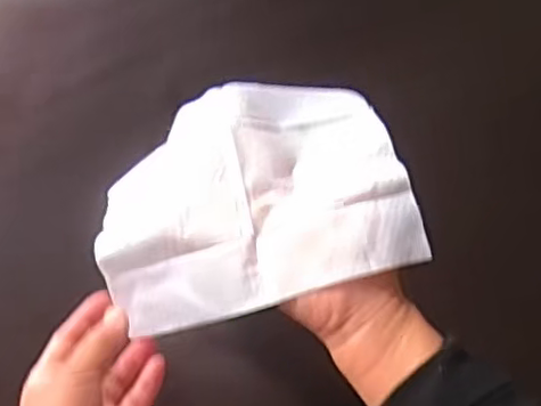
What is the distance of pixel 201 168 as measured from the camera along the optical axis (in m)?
0.443

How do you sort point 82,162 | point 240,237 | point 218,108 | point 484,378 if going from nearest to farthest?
1. point 484,378
2. point 240,237
3. point 218,108
4. point 82,162

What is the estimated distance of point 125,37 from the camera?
2.185 ft

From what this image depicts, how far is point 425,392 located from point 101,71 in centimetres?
42.4

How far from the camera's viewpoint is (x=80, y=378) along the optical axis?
369mm

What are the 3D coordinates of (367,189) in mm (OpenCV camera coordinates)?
(56, -8, 423)

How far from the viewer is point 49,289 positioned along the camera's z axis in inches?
23.53

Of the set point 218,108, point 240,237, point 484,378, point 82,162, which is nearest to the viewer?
point 484,378

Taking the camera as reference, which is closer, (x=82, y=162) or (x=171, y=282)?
(x=171, y=282)

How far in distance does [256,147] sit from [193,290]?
9.6 cm

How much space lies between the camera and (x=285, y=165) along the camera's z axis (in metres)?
0.445

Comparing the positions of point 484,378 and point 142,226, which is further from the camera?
point 142,226

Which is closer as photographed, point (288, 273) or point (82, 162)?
point (288, 273)

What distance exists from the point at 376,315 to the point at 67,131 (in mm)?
364

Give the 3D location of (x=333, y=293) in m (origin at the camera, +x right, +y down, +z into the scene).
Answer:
(0.034, 0.050, 0.401)

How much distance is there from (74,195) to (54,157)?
40 mm

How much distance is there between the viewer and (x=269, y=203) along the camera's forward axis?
1.400 feet

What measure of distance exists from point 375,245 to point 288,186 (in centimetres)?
6.4

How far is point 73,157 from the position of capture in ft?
2.086

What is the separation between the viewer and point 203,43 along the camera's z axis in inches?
27.45

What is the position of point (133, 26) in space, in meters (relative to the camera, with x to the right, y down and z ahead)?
(-0.126, -0.162, 0.668)

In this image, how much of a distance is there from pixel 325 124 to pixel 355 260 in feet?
0.353

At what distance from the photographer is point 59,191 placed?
62.8 cm
